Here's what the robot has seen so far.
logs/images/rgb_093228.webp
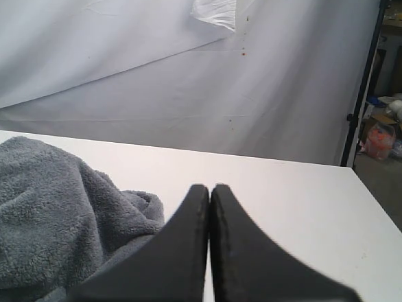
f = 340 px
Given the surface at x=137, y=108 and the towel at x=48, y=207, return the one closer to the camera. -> The towel at x=48, y=207
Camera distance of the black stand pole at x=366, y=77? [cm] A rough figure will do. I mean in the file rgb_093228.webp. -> Around 116 cm
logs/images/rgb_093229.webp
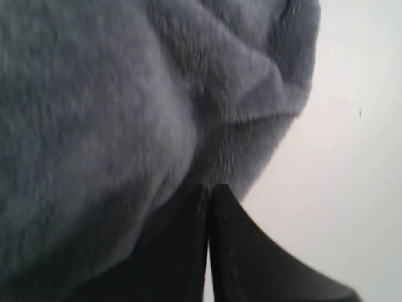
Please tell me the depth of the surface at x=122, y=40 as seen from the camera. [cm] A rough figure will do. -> Around 13 cm
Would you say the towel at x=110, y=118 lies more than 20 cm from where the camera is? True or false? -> False
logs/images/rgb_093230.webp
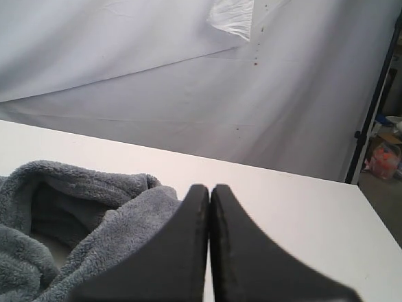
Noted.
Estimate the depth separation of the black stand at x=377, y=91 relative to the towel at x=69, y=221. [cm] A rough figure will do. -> Around 77 cm
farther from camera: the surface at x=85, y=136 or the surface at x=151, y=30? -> The surface at x=151, y=30
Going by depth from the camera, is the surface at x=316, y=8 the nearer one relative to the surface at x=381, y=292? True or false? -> False
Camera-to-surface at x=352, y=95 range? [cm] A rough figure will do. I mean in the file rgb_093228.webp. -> Around 121 cm
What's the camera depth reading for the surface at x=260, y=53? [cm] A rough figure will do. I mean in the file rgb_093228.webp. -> Around 115 cm
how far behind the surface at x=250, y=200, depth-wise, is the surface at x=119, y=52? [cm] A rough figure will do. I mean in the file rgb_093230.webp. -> Around 57 cm
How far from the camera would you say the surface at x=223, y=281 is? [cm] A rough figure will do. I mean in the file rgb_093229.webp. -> Around 7 cm
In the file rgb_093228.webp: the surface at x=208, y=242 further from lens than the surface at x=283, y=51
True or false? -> False
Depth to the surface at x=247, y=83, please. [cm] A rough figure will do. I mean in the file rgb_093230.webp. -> Around 118 cm
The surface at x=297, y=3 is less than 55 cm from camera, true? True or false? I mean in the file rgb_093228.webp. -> False
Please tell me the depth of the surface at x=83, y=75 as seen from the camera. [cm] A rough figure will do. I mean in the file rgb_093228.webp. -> Around 117 cm
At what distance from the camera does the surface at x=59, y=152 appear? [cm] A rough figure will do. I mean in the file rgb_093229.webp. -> Around 13 cm
